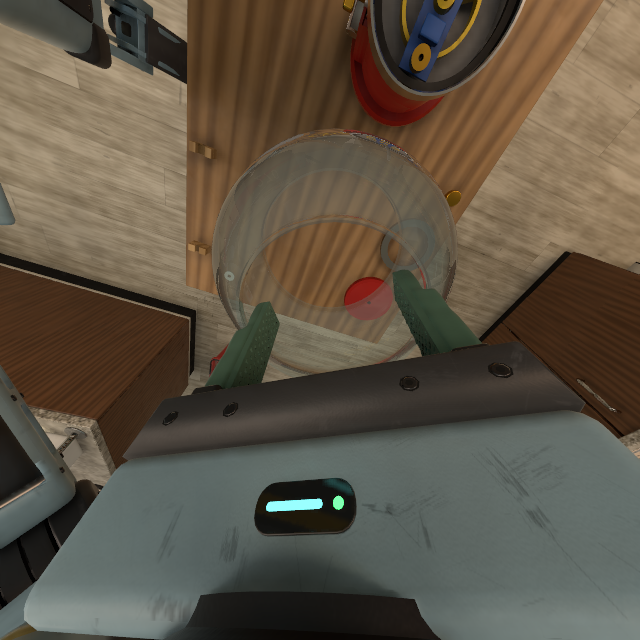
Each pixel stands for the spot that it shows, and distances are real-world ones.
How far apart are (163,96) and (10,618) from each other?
4.956 ft

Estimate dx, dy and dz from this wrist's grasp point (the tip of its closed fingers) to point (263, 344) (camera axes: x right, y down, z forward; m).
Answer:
(-0.040, 0.027, -0.023)

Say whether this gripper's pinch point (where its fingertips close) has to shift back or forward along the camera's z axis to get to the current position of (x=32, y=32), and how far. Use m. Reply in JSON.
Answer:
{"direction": "forward", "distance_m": 0.071}

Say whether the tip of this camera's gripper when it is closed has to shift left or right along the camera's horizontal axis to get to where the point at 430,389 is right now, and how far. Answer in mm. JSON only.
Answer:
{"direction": "right", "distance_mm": 19}

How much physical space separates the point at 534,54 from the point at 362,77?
274 millimetres

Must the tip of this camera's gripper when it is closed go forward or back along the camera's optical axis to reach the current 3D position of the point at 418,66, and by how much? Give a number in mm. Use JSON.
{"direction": "forward", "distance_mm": 107}

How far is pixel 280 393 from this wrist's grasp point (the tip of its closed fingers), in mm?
95

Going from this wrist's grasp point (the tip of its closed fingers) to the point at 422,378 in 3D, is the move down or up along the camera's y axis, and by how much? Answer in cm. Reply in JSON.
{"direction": "down", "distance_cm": 2.8}

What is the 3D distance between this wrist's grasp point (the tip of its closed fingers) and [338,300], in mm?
481

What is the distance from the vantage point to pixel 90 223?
51.22 inches

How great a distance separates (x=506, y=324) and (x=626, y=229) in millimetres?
722

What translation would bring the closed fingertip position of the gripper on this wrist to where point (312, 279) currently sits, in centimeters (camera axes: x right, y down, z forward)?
(-2.8, -9.3, 44.5)

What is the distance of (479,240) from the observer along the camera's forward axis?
4.149 feet

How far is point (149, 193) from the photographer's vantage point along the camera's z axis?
120.0 centimetres

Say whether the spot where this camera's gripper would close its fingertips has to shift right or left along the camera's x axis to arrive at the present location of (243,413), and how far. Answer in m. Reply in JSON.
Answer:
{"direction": "left", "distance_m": 0.029}

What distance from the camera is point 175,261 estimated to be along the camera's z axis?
1.411 meters

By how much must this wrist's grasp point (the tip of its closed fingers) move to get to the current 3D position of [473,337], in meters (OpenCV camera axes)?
(0.046, 0.020, -0.072)

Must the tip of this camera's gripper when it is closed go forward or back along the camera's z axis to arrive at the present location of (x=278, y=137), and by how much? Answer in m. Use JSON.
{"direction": "forward", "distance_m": 0.280}

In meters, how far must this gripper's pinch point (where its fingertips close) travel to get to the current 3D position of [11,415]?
0.237

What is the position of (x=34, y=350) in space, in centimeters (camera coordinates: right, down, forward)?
(-131.4, 14.0, 104.0)
